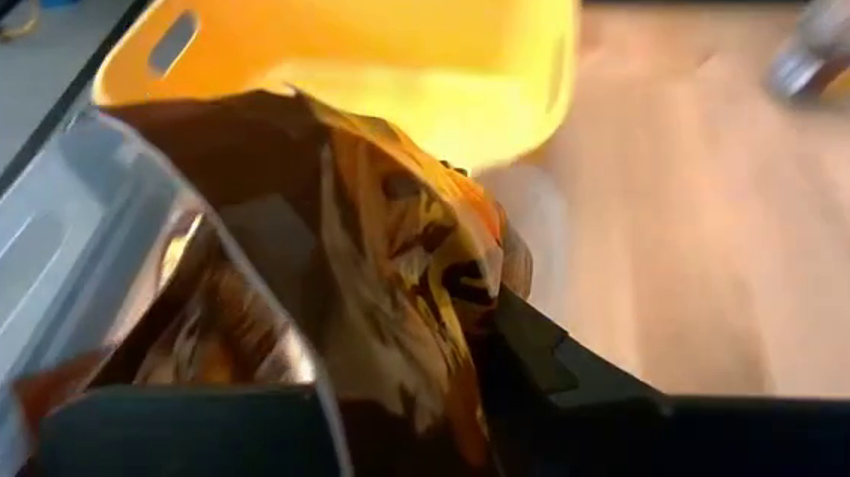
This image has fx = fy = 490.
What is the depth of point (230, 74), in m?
0.30
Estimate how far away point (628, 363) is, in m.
0.21
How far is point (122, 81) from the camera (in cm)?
22.2
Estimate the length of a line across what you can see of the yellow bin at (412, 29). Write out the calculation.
True size ≈ 21.2 cm
Edges: (113, 50), (574, 55)
Size in the image = √((574 − 113)² + (55 − 50)²) = 461 px
